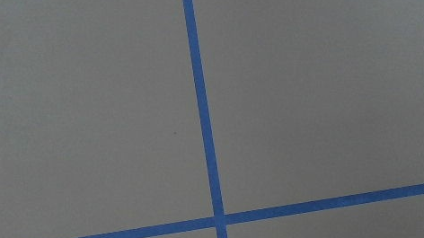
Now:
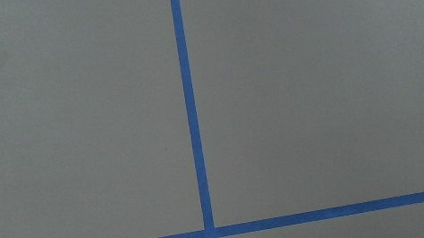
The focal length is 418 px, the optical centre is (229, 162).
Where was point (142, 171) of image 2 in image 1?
[150, 156]
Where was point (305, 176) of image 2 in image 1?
[318, 163]
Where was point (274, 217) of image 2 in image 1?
[285, 205]
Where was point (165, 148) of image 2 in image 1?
[174, 132]
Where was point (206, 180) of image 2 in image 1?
[215, 165]
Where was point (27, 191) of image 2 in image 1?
[30, 174]
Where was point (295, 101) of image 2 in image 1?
[309, 85]
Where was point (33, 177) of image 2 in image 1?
[37, 160]
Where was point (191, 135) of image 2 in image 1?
[201, 119]
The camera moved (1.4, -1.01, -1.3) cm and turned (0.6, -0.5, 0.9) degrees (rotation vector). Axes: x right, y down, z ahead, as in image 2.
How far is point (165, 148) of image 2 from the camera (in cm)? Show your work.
Same point in image 1: (174, 132)
Lens distortion: small
Without the rotation = (174, 132) rotated by (-0.6, 0.5, -0.9) degrees = (177, 137)
Parallax in x = 177 - 165 = 12 px
Pixels from centre = 177 - 229 = -52 px
Depth = (focal length * move right - pixels from centre * move ahead) / parallax = (418 * 1.4 - (-52) * (-1.3)) / 12 = (585.2 - 67.6) / 12 = 517.6 / 12 = 43.1 cm
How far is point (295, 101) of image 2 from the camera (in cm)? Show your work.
Same point in image 1: (309, 85)
Lens distortion: small
Without the rotation = (309, 85) rotated by (-0.6, 0.5, -0.9) degrees = (311, 88)
Parallax in x = 311 - 295 = 16 px
Pixels from centre = 311 - 229 = 82 px
Depth = (focal length * move right - pixels from centre * move ahead) / parallax = (418 * 1.4 - 82 * (-1.3)) / 16 = (585.2 - (-106.6)) / 16 = 691.8 / 16 = 43.2 cm
